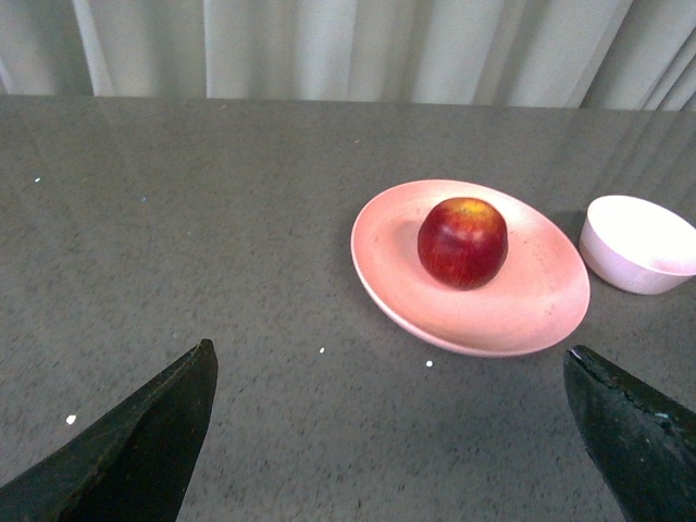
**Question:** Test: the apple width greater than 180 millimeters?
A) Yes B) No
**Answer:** B)

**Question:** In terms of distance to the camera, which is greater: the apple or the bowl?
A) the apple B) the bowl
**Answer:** B)

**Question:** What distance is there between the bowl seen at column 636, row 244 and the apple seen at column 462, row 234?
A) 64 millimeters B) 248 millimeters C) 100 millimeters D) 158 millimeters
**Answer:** B)

